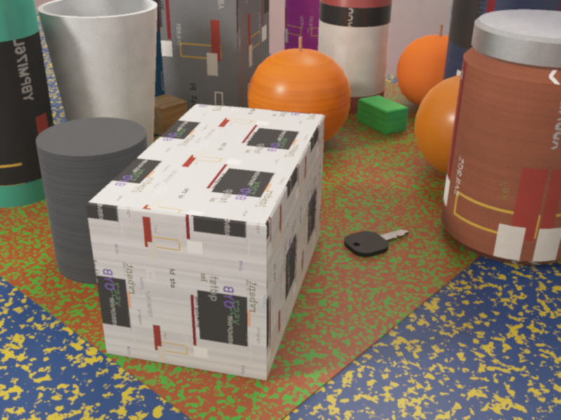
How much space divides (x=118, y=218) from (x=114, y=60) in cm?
19.0

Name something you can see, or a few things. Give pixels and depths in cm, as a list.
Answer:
- cup (104,57): 41.3 cm
- key (371,242): 37.7 cm

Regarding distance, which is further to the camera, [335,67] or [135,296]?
[335,67]

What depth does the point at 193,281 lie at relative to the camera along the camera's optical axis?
264 millimetres

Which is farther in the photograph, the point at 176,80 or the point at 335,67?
the point at 176,80

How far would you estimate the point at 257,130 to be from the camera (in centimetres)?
33.1

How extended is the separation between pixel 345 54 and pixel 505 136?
255mm

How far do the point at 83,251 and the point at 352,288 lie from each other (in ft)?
0.45

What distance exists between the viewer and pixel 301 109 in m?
0.47

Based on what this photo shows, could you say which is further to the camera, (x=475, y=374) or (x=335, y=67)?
(x=335, y=67)

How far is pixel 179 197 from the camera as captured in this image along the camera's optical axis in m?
0.26

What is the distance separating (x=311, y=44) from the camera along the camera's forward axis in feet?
2.21

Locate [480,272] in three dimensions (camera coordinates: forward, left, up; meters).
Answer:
(0.358, -0.108, -0.034)

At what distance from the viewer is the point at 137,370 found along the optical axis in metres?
0.28

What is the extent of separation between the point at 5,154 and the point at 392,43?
3.44 metres

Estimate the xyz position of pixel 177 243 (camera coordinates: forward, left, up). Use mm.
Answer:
(257, 40, -13)

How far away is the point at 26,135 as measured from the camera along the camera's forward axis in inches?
15.87

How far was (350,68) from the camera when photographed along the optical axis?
56.4 cm
